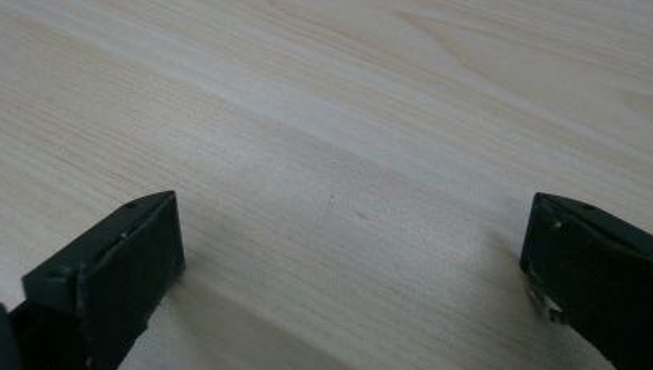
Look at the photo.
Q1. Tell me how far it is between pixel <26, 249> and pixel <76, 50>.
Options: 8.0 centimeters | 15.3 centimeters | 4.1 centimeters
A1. 8.0 centimeters

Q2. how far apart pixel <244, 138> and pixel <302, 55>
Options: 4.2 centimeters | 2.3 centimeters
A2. 4.2 centimeters

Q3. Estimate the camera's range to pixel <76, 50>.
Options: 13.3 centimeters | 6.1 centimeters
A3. 13.3 centimeters

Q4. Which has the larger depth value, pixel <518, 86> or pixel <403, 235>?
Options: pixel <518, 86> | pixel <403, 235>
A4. pixel <518, 86>

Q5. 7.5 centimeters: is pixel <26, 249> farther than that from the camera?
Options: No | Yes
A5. Yes

